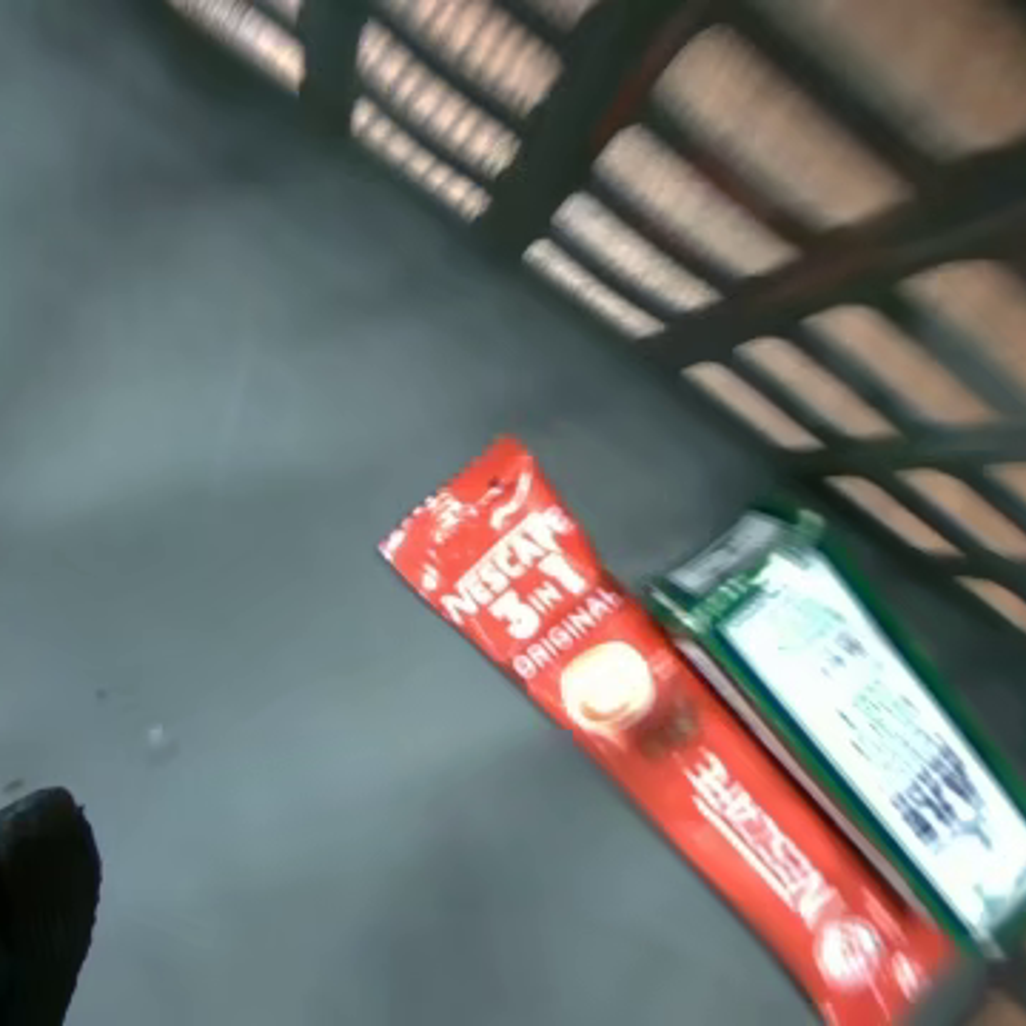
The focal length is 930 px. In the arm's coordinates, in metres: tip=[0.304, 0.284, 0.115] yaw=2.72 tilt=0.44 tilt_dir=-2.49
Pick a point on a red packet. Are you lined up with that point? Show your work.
Red packet: at (494, 554)
Going straight down, the gripper lands at: (468, 650)
Offset right in the picture ≈ 0.005 m
Offset up in the picture ≈ 0.020 m
Picture right, in the arm's axes = (cos(yaw), sin(yaw)) = (cos(2.72), sin(2.72)) = (-0.912, 0.409)
Picture up, in the arm's axes = (-sin(yaw), cos(yaw)) = (-0.409, -0.912)
Move = offset right × picture right + offset up × picture up = 0.005 × (-0.912, 0.409) + 0.020 × (-0.409, -0.912) = (-0.013, -0.016) m
New position = tip + move = (0.304, 0.284) + (-0.013, -0.016) = (0.291, 0.268) m
Distance to move = √((-0.013)² + (-0.016)²) = 0.021 m
Lined up (within 0.02 m)? 0.021 ≥ 0.02, so no
